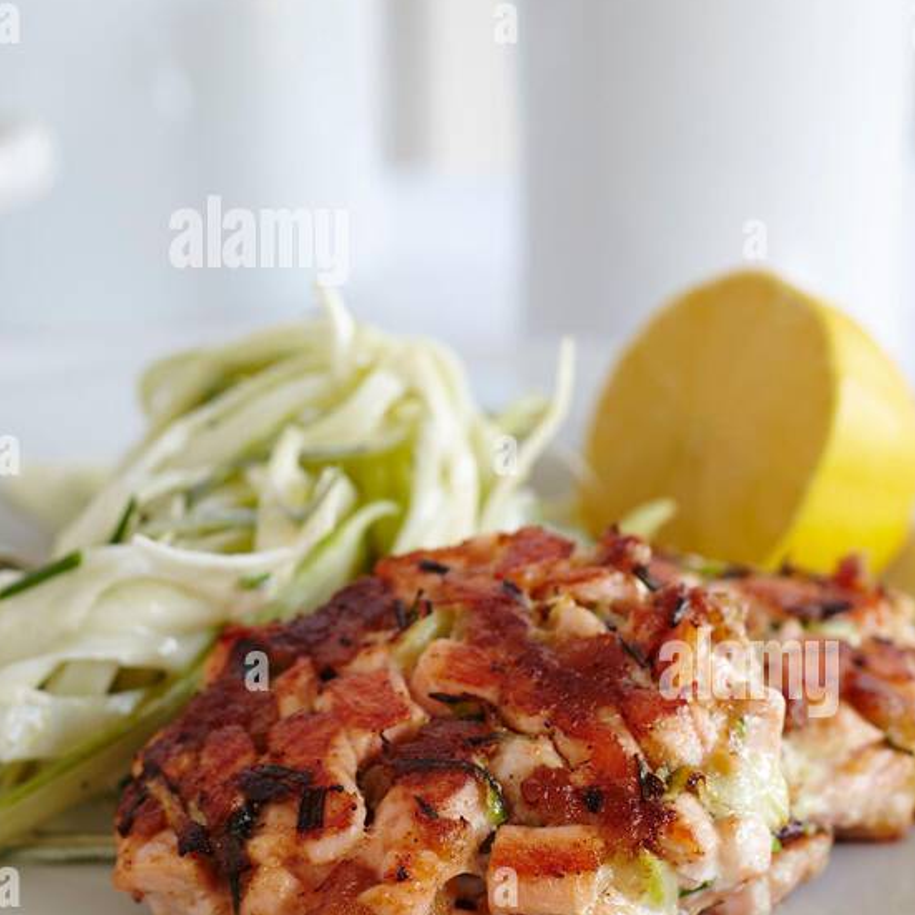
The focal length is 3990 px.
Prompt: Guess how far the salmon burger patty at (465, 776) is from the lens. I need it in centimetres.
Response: 52.4

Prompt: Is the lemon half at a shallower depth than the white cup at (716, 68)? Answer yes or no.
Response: yes

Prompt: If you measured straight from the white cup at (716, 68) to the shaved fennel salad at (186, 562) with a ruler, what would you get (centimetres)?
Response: 19.5

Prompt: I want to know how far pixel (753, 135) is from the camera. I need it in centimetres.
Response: 74.0

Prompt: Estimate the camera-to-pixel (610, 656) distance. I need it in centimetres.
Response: 53.7

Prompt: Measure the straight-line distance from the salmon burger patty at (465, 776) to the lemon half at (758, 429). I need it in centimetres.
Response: 13.1

